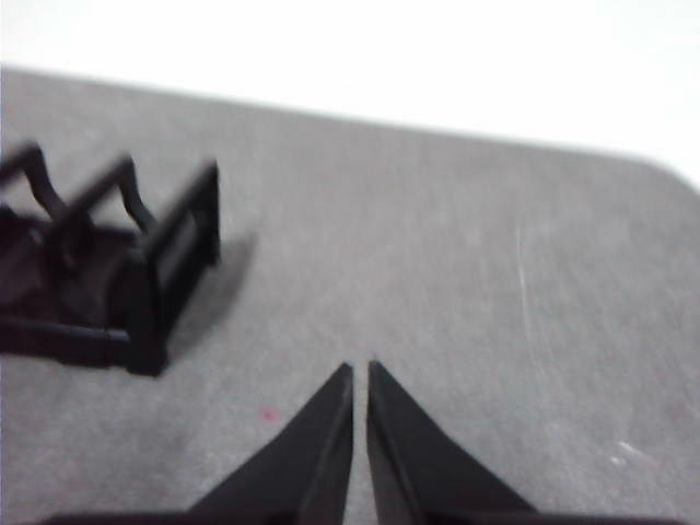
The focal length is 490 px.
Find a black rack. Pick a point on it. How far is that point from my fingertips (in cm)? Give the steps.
Where the fingertips would meet: pixel (362, 379), depth ≈ 12.3 cm
Black rack: pixel (89, 317), depth ≈ 25.3 cm
Ahead = object depth - fingertip depth = 25.3 - 12.3 = 13.0 cm
Right of the fingertips ≈ -13.9 cm
Down from the fingertips ≈ -0.1 cm
Straight-line distance = √(ahead² + right² + down²) = √(13.0² + (-13.9)² + (-0.1)²) = 19.0 cm
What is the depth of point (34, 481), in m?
0.206
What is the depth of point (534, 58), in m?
0.652
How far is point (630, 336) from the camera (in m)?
0.351
